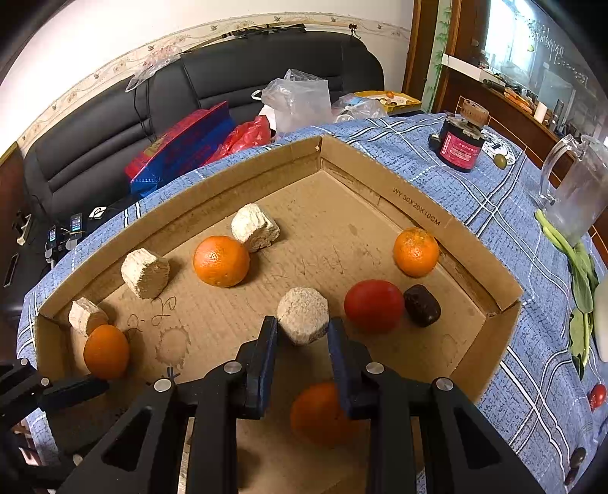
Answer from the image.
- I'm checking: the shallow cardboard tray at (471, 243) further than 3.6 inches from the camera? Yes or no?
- yes
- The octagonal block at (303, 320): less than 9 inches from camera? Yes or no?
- yes
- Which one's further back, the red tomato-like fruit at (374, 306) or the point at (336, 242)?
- the point at (336, 242)
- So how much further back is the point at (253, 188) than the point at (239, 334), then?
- 2.1 inches
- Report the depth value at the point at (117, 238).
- 5.0 inches
